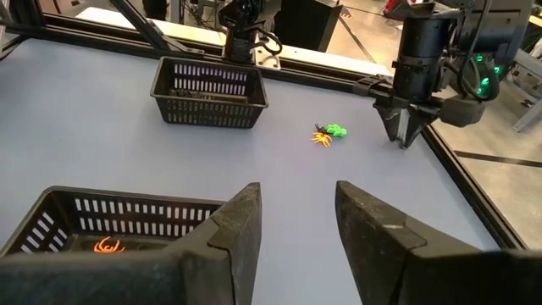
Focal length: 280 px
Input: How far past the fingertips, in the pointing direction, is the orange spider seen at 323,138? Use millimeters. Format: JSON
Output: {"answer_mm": 327}
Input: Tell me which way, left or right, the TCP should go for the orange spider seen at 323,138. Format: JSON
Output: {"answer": "right"}
